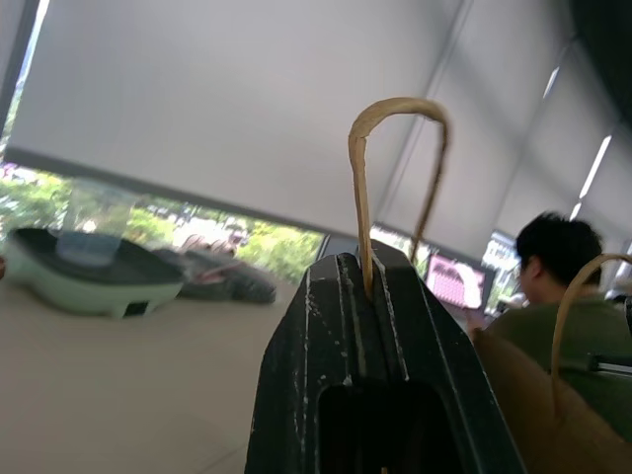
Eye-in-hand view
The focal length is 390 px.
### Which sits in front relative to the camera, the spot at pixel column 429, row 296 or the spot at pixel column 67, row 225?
the spot at pixel column 429, row 296

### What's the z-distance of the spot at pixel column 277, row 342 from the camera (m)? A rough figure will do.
0.06 meters

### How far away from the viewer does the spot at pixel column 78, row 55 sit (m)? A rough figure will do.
0.64 meters

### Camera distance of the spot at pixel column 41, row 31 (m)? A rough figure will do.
0.60 meters

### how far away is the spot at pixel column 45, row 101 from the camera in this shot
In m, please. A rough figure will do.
0.63 meters

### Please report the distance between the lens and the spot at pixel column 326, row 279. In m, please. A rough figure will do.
0.07 meters

